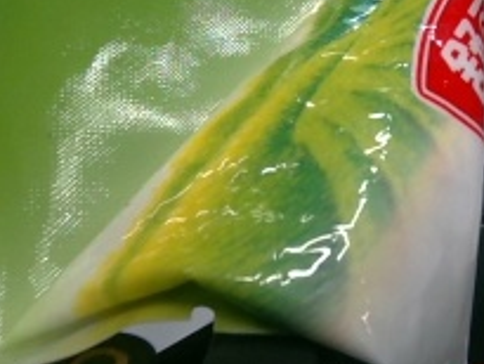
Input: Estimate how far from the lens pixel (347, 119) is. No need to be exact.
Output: Approx. 7 cm
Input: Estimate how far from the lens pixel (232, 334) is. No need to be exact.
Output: Approx. 7 cm
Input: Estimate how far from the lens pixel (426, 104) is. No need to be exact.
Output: Approx. 7 cm
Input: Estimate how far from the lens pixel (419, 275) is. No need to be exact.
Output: Approx. 6 cm
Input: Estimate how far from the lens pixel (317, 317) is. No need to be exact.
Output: Approx. 6 cm
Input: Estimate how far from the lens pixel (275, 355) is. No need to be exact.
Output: Approx. 6 cm
